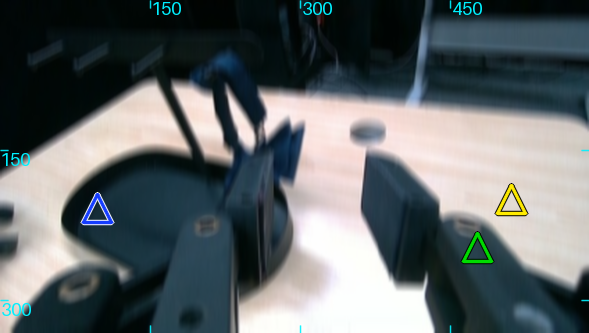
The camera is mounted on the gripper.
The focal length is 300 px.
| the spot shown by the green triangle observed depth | 6.3cm |
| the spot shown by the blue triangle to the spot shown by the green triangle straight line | 44.4cm |
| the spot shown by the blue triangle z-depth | 39.2cm |
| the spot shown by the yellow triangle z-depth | 30.1cm |
